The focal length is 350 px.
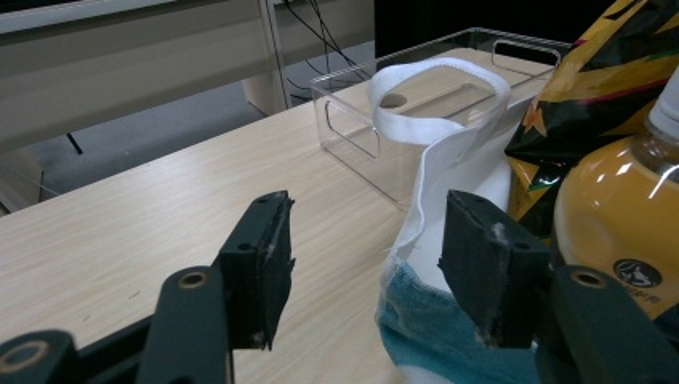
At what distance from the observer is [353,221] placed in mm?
302

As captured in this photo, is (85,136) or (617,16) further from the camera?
(85,136)

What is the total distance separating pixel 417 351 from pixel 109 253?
0.939ft

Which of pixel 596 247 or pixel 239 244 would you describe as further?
pixel 596 247

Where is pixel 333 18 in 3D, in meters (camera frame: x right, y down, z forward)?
(-0.027, -0.811, 1.619)

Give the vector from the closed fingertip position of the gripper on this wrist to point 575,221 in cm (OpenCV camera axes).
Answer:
(7.4, 0.3, 0.9)

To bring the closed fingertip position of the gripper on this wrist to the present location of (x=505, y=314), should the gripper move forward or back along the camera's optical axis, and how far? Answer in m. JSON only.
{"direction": "back", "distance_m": 0.042}

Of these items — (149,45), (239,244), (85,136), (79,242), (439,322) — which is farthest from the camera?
(85,136)

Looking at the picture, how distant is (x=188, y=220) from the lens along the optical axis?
0.325 metres

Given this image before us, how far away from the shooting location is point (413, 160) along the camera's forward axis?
0.296m

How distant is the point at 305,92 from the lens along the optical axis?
2.126 metres

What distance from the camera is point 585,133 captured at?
0.161 meters

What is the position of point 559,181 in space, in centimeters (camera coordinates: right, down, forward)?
(11.5, -0.5, 18.1)

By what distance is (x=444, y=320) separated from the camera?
0.105m

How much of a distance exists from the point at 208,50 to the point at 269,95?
42.6 centimetres

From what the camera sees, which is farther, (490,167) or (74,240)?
(74,240)

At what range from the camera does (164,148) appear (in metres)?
1.769

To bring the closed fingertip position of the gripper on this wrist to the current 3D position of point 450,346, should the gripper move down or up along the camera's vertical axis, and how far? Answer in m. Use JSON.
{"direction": "down", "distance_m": 0.045}

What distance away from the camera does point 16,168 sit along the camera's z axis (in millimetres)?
1429

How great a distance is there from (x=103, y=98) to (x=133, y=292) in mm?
1300

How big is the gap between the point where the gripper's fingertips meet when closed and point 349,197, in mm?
215

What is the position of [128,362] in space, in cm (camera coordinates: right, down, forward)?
(-3.7, 3.0, 6.1)

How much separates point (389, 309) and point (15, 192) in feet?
5.635

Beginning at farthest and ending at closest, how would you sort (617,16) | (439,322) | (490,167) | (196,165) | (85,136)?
(85,136) → (196,165) → (490,167) → (617,16) → (439,322)

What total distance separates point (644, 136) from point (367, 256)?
0.190 m

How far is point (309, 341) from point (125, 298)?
0.148 meters

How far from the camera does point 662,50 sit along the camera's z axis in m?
0.131
